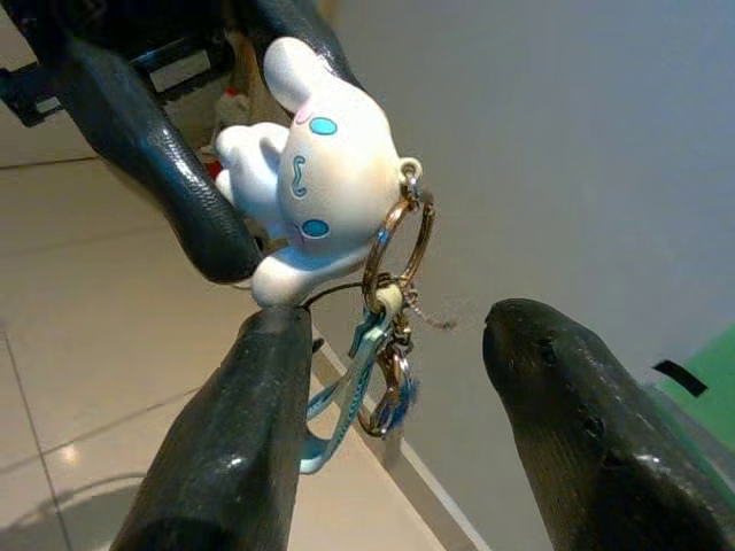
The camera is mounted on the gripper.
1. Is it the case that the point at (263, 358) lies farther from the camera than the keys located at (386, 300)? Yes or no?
no
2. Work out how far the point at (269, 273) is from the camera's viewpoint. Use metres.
Somewhere near 0.106 m.
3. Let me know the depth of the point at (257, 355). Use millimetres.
Depth: 74 mm.
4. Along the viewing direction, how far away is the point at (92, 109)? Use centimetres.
Looks like 10.9 cm.
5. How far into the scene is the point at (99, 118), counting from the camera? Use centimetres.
It's 10.9 cm away.
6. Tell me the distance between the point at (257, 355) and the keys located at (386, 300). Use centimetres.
4.6 cm or so.
